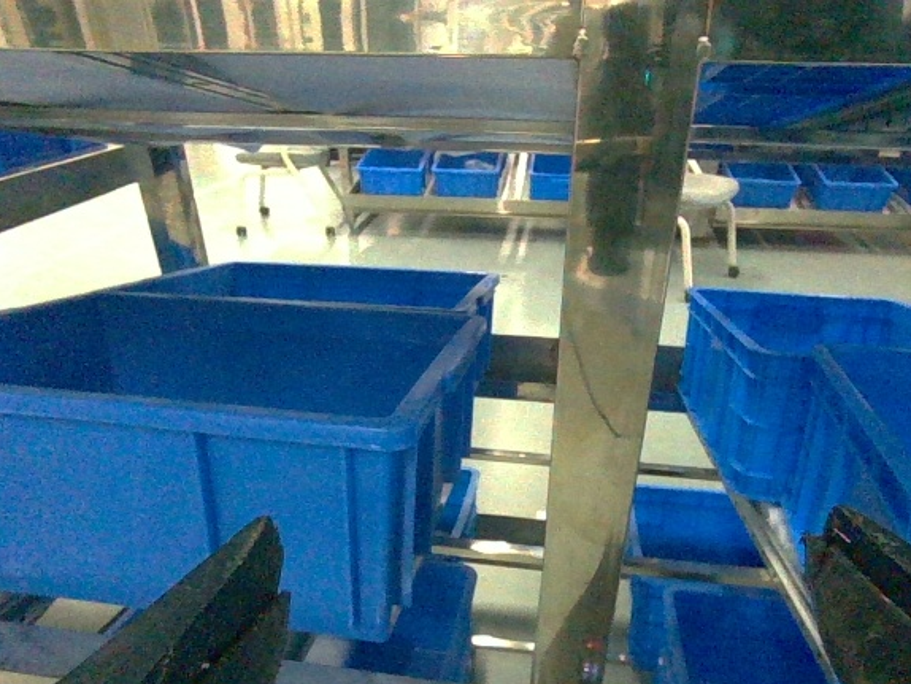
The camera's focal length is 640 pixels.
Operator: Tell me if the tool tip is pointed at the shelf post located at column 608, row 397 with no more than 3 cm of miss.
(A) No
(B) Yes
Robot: A
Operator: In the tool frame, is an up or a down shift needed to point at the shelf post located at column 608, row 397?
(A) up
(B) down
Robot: B
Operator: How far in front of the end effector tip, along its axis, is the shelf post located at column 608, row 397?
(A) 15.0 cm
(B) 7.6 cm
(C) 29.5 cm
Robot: A
